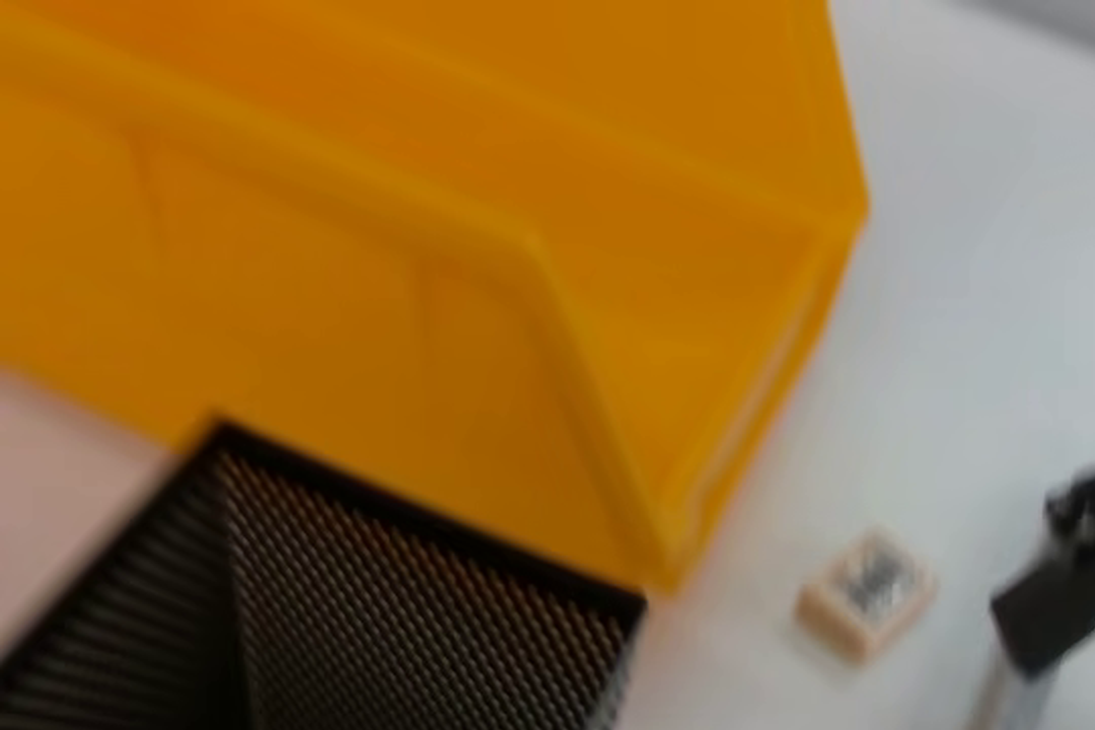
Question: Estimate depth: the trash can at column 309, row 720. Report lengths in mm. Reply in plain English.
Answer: 237mm from the camera.

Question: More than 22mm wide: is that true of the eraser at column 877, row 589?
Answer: yes

